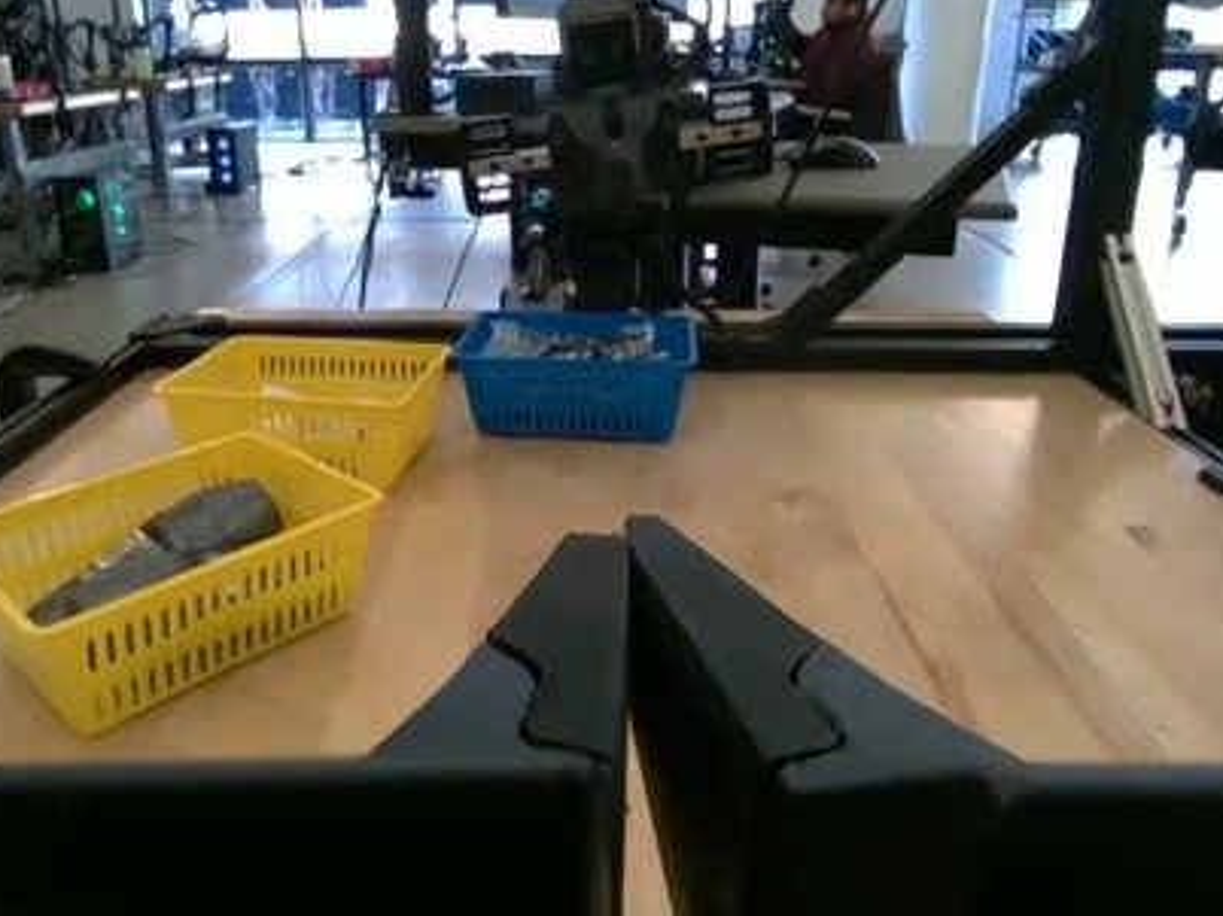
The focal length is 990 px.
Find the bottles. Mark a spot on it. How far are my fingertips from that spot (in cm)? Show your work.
Where the fingertips would meet: at (613, 553), depth ≈ 11.0 cm
Bottles: at (150, 552), depth ≈ 41.8 cm
Forward = object depth - fingertip depth = 41.8 - 11.0 = 30.8 cm
Right of the fingertips ≈ -16.8 cm
Down from the fingertips ≈ 5.4 cm
Total distance = √(forward² + right² + down²) = √(30.8² + (-16.8)² + 5.4²) = 35.5 cm
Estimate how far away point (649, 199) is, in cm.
56.2
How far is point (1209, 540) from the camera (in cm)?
49.8
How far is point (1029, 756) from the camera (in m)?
0.355
